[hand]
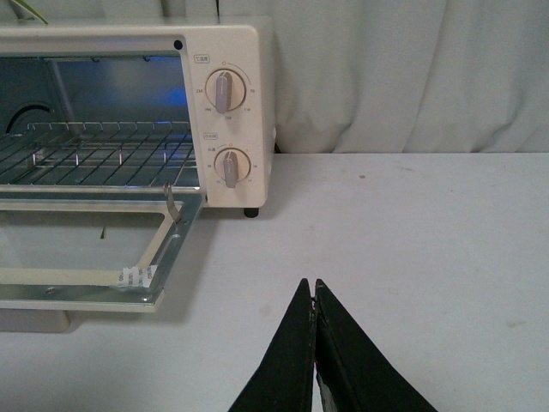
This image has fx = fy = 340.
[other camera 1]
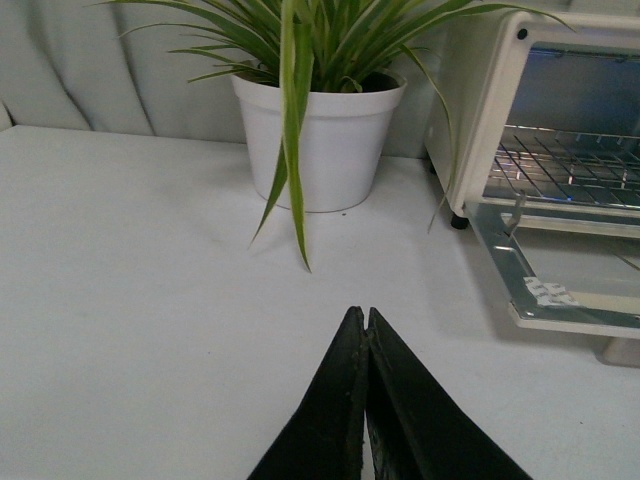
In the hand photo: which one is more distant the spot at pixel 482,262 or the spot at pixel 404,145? spot at pixel 404,145
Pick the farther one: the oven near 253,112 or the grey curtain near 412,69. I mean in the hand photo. grey curtain
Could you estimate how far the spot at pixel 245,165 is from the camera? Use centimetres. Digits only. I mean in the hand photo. 34.5
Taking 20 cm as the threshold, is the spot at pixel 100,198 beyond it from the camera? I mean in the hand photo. yes
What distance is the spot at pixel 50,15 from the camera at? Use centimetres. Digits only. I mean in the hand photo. 45.5
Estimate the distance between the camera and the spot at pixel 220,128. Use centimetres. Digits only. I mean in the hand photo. 32.6
